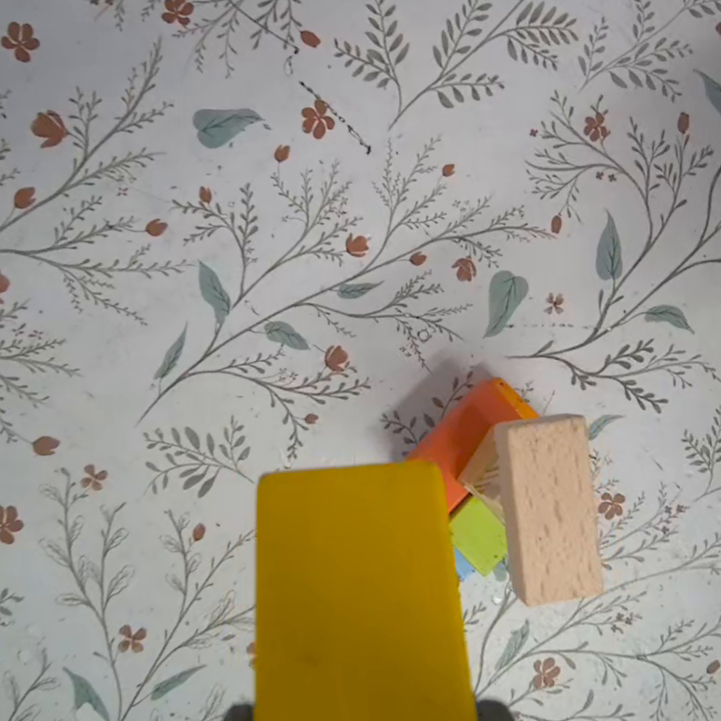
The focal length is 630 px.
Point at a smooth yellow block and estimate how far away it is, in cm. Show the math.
Pixel: (366, 696)
Endpoints: (255, 636), (461, 619)
Size in pixels = √((461 − 255)² + (636 − 619)²) = 207 px
Real size ≈ 2.8 cm
Depth = focal length × real size / size in pixels = 630 × 2.8 / 207 = 8.5 cm
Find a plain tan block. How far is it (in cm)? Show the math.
Pixel: (547, 474)
Endpoints: (539, 419), (560, 601)
Size in pixels = √((560 − 539)² + (601 − 419)²) = 183 px
Real size ≈ 6.0 cm
Depth = focal length × real size / size in pixels = 630 × 6.0 / 183 = 20.7 cm
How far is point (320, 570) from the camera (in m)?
0.091
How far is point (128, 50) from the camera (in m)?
0.301
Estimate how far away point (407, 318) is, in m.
0.316
